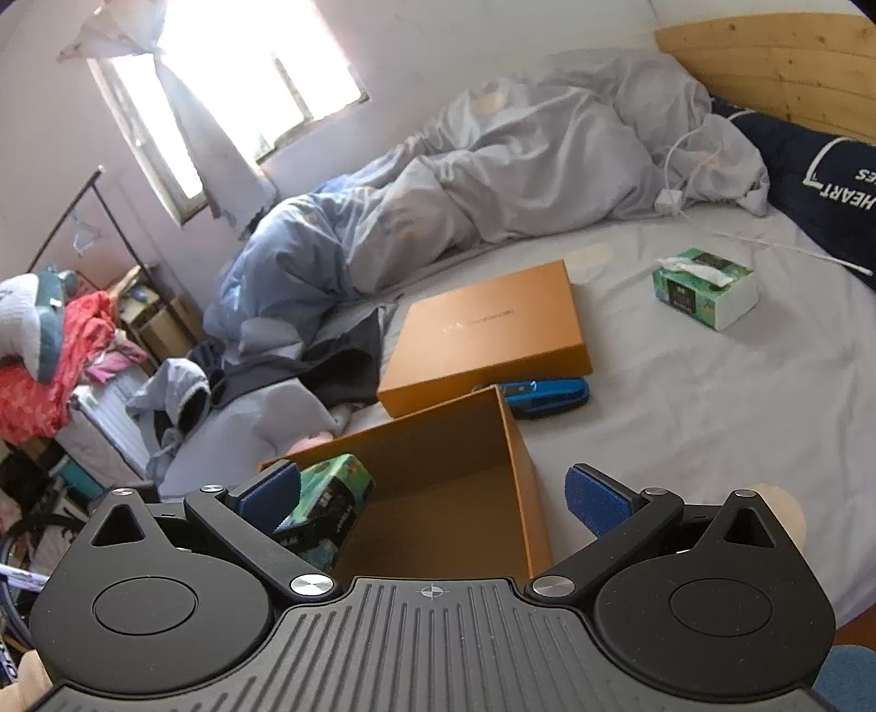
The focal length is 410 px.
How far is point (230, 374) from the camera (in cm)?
70.0
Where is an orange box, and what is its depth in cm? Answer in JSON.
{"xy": [512, 327], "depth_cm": 53.1}
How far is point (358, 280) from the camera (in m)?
0.923
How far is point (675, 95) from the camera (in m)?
0.693
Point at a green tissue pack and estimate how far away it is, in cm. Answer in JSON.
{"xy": [704, 285], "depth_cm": 40.6}
